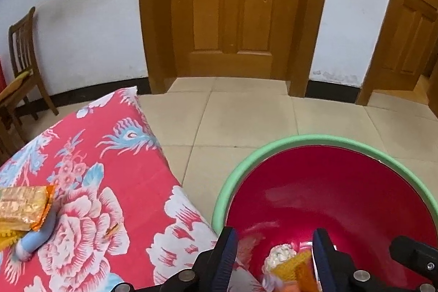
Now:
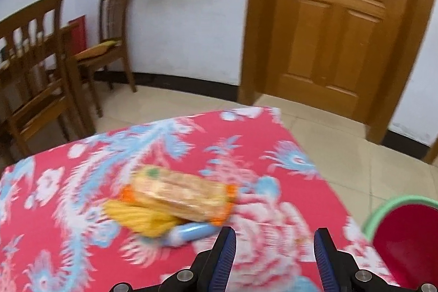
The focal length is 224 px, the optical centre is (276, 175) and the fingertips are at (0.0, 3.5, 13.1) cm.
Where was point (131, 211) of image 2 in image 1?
out of view
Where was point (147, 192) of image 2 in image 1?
out of view
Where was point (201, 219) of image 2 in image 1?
[28, 227]
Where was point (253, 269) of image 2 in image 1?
[73, 270]
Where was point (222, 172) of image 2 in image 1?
[62, 173]
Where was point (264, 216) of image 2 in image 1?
[85, 209]
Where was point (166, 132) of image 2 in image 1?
[34, 150]
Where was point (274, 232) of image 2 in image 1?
[91, 225]
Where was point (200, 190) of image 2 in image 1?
[23, 200]
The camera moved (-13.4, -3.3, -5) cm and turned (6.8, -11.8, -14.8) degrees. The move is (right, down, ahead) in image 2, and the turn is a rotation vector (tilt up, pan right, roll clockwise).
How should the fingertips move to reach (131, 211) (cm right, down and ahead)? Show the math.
In image 1: out of view, so can't triangulate
Depth by eye ≈ 14.5 cm
Right of the camera ≈ -11.3 cm
Down from the camera ≈ 2.8 cm
From the fingertips = (right, down, depth) − fingertips = (-11.3, 2.8, 14.5) − (0.0, 3.5, 13.1) = (-11.3, -0.7, 1.4) cm
Would the fingertips close on that exact spot? no
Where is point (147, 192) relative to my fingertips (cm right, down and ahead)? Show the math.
In image 1: out of view, so can't triangulate
Depth by eye ≈ 16.5 cm
Right of the camera ≈ -10.8 cm
Down from the camera ≈ 1.4 cm
From the fingertips = (right, down, depth) − fingertips = (-10.8, 1.4, 16.5) − (0.0, 3.5, 13.1) = (-10.8, -2.1, 3.4) cm
Would the fingertips close on that exact spot? no
